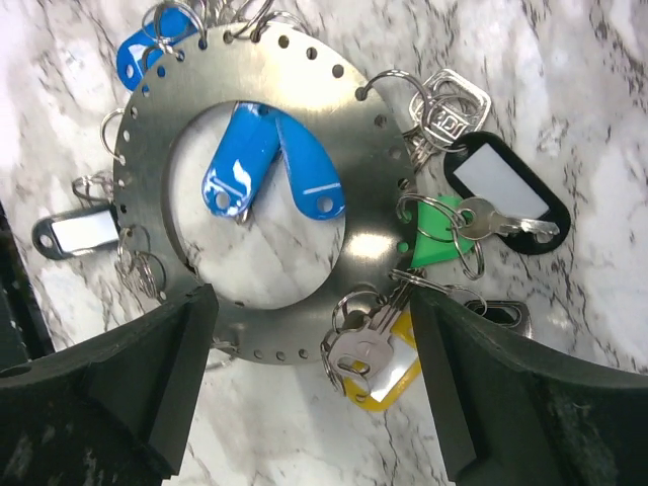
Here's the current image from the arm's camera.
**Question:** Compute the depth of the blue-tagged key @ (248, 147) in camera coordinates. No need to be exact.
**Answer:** It's roughly 15 cm from the lens.

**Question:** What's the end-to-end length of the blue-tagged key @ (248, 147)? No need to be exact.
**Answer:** around 5 cm

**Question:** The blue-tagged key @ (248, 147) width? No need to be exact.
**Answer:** That'd be about 2 cm.

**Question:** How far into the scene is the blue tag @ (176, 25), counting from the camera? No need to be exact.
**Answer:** Around 16 cm.

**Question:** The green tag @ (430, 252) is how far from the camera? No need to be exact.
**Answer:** 14 cm.

